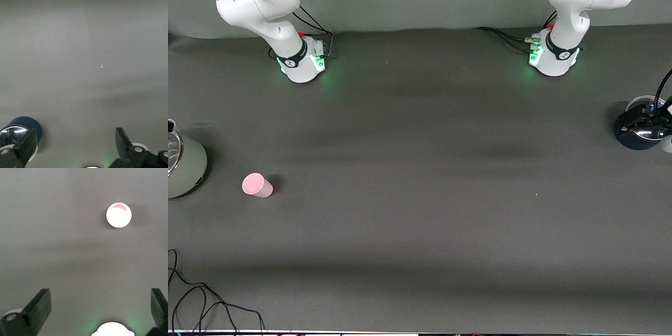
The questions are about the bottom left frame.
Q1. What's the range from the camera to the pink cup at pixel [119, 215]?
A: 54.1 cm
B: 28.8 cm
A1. A: 54.1 cm

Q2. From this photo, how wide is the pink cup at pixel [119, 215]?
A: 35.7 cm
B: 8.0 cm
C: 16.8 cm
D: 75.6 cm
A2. B: 8.0 cm

